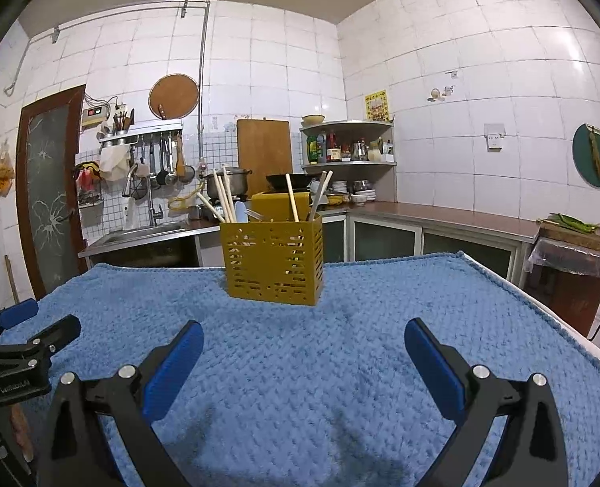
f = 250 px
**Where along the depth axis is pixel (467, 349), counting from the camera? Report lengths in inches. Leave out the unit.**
8.6

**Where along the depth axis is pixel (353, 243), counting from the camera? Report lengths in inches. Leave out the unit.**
60.4

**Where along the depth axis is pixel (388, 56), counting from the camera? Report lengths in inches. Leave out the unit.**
59.4

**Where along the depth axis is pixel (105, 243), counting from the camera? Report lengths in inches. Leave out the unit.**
37.3

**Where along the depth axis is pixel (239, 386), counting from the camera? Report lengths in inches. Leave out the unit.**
8.2

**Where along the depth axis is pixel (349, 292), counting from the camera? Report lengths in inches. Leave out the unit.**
16.0

